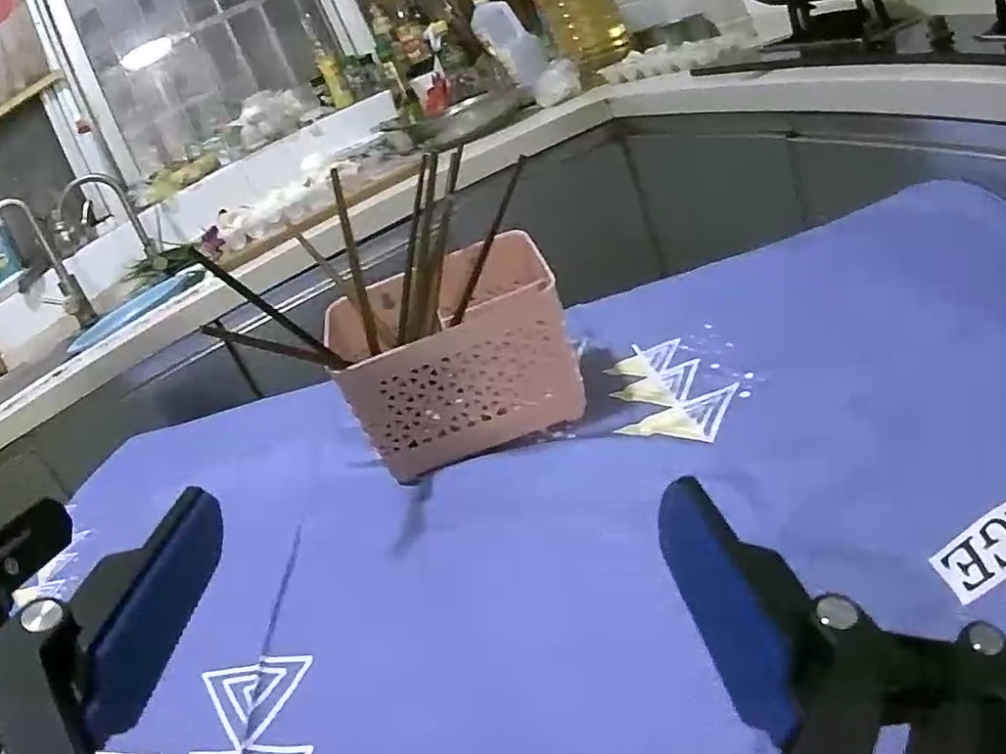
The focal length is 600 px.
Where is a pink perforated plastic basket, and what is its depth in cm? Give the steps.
Pixel: (491, 379)
Edges: (347, 398), (563, 317)
Apparent size = √((563 - 347)² + (398 - 317)²) = 231 px
True size ≈ 15.4 cm
Distance = focal length × true size / apparent size = 600 × 15.4 / 231 = 40.0 cm
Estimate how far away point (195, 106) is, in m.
1.420
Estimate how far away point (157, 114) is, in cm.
138.2
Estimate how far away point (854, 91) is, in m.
0.520
